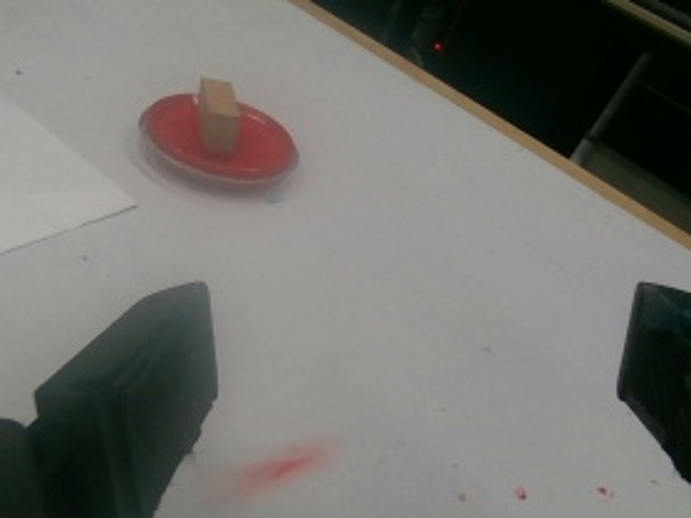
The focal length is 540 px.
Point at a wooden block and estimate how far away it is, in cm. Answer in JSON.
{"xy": [216, 105], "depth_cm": 24.8}
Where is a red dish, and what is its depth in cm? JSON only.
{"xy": [258, 167], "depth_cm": 26.5}
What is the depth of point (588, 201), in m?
0.427
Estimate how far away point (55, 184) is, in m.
0.227
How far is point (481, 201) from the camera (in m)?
0.360
